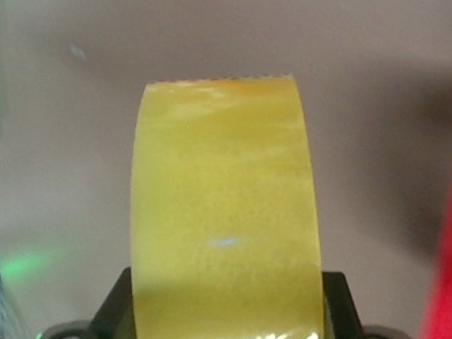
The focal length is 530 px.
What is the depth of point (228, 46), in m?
0.41
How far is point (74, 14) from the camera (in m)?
0.58
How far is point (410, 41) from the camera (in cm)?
30.5
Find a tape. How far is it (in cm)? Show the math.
Position in the image: (225, 251)
Opposite edges: (132, 249), (318, 236)
Size in the image = sqrt((318 - 132)**2 + (249 - 236)**2) = 186 px
Physical size ~ 4.8 cm
Distance = focal length * physical size / size in the image = 530 * 4.8 / 186 = 13.7 cm
